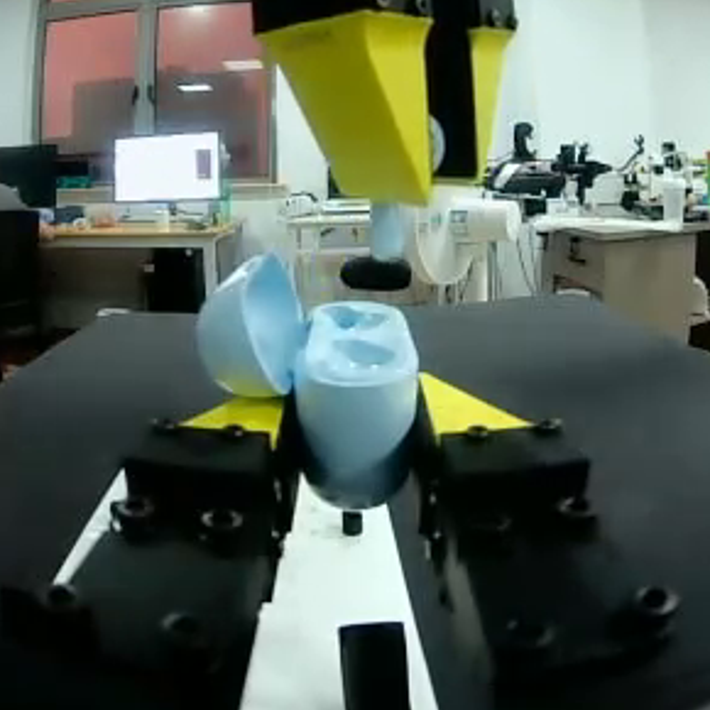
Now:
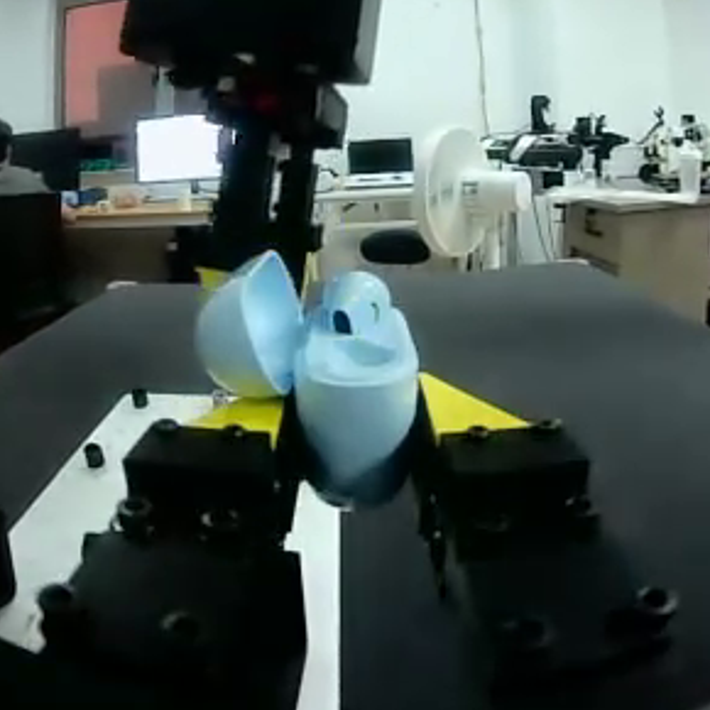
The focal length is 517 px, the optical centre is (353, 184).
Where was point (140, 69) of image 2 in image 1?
[119, 87]
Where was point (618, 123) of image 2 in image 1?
[601, 151]
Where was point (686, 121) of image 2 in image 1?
[667, 148]
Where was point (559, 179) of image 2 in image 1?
[542, 207]
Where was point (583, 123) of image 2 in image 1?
[567, 151]
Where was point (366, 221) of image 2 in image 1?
[344, 247]
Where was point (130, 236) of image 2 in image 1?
[107, 256]
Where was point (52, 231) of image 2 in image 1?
[30, 249]
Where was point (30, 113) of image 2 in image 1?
[8, 128]
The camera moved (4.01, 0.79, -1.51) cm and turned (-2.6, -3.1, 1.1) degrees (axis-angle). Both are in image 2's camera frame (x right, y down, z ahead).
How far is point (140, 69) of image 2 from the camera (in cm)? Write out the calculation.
Match in image 1: (119, 87)
Lens distortion: too large to triangulate
Depth by eye ≈ 294.3 cm
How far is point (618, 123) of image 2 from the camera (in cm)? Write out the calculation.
Match in image 1: (601, 151)
Lens distortion: too large to triangulate
Depth by eye ≈ 258.3 cm
